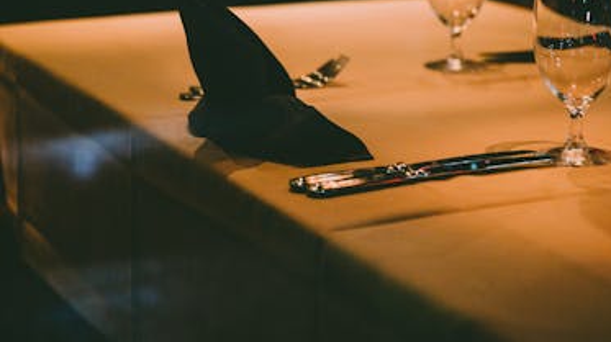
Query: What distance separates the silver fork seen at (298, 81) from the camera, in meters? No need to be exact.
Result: ~1.78 m
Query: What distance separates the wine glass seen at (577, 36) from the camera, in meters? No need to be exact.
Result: ~1.42 m
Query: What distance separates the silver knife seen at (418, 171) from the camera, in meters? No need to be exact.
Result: ~1.41 m
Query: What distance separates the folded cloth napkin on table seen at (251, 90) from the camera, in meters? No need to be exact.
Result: ~1.54 m
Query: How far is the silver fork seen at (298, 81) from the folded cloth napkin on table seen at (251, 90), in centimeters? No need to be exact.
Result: ~24 cm
